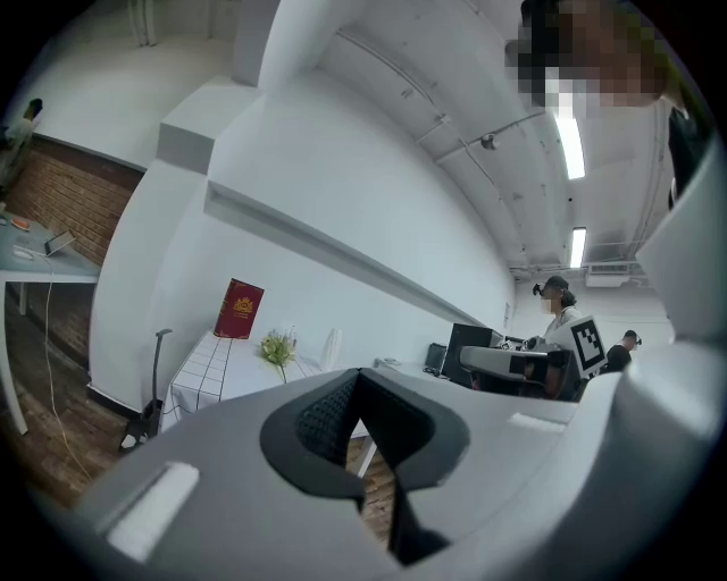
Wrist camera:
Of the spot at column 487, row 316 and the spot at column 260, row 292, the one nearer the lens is the spot at column 260, row 292.
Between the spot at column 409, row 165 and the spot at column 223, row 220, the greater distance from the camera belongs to the spot at column 409, row 165.
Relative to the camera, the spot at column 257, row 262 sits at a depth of 969 millimeters.
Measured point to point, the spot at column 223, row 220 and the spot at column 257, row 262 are 349 millimeters apart.
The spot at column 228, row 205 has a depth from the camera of 860 millimeters.
